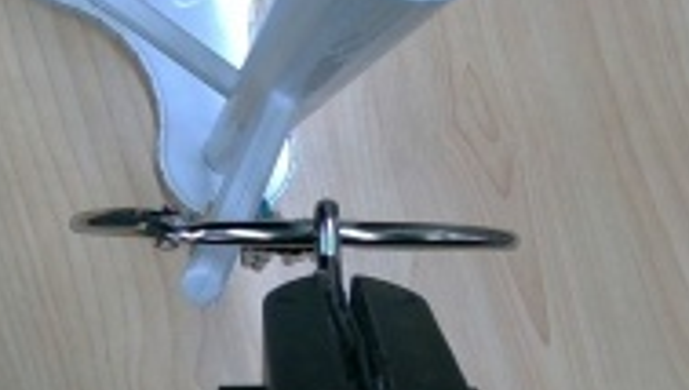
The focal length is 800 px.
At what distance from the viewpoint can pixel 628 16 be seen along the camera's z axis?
395 mm

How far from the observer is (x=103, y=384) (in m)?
0.326

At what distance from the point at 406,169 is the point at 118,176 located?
0.418 feet

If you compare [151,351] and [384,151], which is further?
[384,151]

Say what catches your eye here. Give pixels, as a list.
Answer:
- keyring (300, 235)

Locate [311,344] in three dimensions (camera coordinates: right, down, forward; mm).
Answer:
(-4, 18, 92)

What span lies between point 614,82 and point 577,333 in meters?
0.119

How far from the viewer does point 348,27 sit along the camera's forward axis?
0.351 ft

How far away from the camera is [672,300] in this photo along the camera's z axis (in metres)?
0.394

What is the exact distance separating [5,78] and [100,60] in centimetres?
4.0

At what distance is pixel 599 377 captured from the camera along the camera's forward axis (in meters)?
0.383

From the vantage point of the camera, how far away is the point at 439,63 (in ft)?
1.217

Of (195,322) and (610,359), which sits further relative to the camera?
(610,359)

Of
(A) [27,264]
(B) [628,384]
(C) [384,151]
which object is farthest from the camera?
(B) [628,384]

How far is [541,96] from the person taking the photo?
15.04 inches

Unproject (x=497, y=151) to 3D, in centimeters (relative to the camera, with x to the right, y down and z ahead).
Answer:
(6.9, -1.9, 37.5)

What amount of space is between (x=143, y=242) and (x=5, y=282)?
60 mm

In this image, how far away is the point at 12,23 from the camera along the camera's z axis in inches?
12.89
